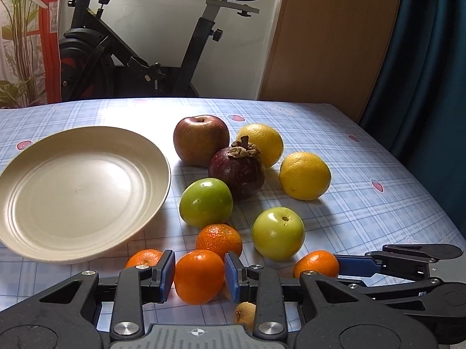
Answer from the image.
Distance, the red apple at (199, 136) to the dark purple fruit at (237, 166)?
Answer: Roughly 6 cm
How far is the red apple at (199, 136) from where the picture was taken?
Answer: Roughly 26 cm
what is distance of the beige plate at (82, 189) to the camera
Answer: Roughly 24 cm
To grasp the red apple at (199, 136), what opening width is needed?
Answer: Roughly 6 cm
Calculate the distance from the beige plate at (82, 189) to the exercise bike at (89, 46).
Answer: Roughly 97 cm
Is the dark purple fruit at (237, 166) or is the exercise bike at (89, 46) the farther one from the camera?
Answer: The exercise bike
